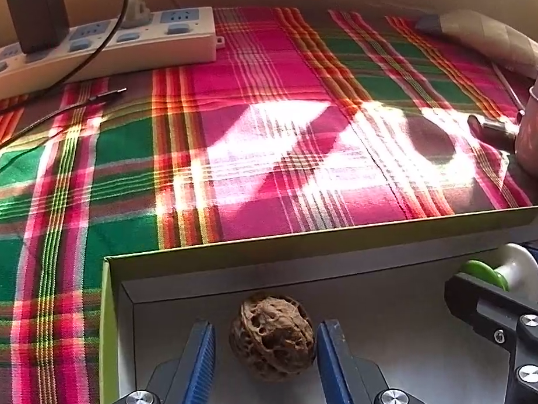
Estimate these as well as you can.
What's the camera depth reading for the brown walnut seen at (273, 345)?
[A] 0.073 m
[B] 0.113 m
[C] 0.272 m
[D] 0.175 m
B
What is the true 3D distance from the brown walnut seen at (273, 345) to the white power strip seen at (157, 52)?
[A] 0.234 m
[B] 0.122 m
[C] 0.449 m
A
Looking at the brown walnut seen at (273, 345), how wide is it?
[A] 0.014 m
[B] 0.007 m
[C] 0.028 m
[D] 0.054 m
C
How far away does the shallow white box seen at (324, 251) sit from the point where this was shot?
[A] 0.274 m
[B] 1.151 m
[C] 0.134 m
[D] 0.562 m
C
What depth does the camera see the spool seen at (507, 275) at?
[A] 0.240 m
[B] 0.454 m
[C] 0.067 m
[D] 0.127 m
D
